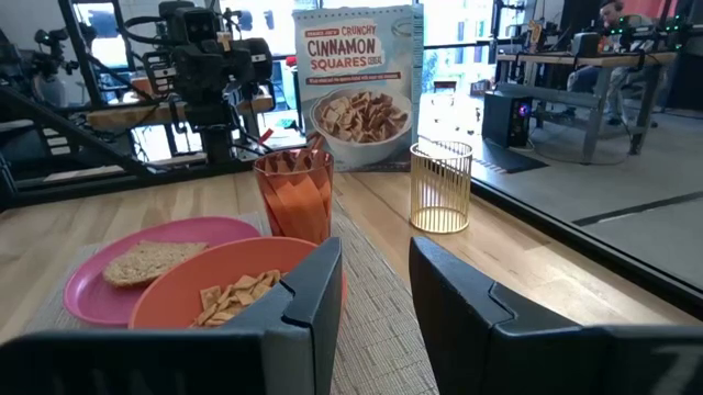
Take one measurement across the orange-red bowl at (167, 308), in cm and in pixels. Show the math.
True span ≈ 13.6 cm
Edges: (129, 325), (289, 238)
Apparent span = sqrt((289 - 129)^2 + (325 - 238)^2) = 182 px
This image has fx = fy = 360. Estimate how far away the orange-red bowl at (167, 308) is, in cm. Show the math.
Depth = focal length * true span / apparent span = 360 * 13.6 / 182 = 26.9 cm
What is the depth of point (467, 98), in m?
3.82
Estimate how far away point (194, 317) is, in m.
0.29
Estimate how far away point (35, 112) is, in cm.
65.5
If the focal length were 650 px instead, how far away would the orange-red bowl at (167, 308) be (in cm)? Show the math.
Depth = focal length * true span / apparent span = 650 * 13.6 / 182 = 48.6 cm
